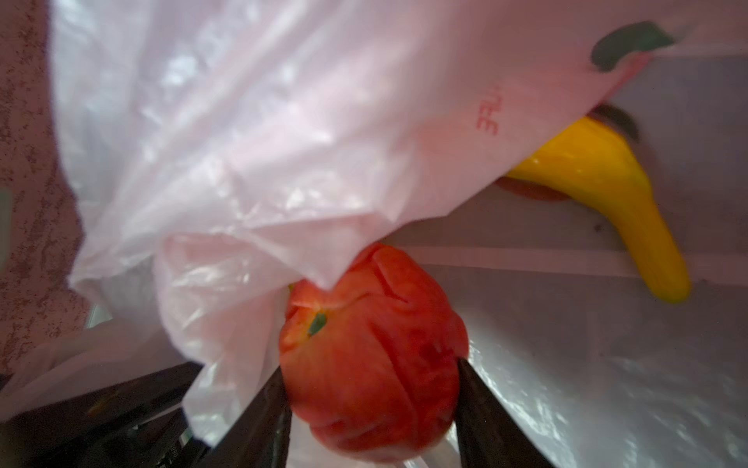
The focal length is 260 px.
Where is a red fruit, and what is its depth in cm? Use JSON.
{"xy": [376, 320], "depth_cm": 7.4}
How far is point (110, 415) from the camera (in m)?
0.085
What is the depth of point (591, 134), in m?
0.094
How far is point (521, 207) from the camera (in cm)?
12.3
